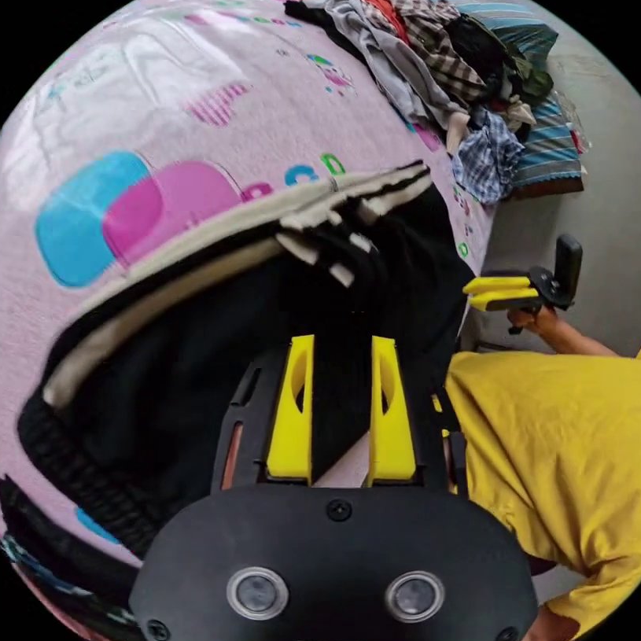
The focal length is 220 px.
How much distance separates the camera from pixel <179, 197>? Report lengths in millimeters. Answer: 191 mm
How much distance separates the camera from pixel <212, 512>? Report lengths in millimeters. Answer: 40 mm
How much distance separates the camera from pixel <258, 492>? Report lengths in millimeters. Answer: 46 mm
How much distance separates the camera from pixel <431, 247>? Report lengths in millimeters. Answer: 380 mm
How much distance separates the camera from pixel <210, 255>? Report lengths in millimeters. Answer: 180 mm
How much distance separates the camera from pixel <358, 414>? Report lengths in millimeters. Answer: 275 mm
